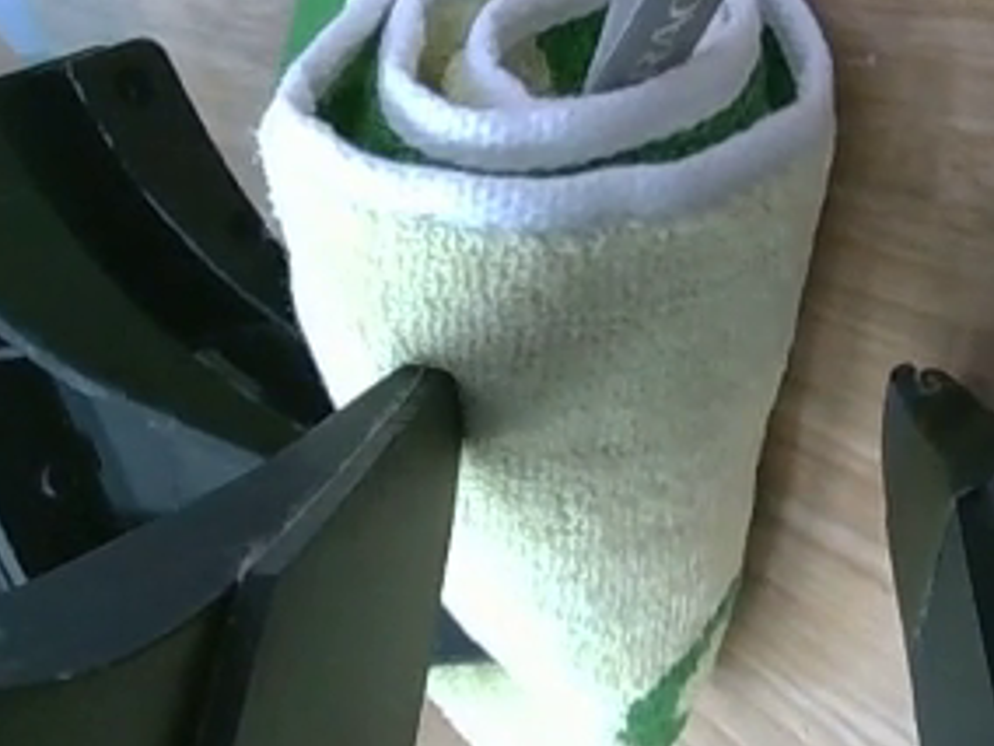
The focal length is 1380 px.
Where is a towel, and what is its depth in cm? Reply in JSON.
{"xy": [596, 257], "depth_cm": 13.2}
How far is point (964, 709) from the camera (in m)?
0.118
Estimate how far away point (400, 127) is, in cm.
13.5
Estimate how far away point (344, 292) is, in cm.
14.4
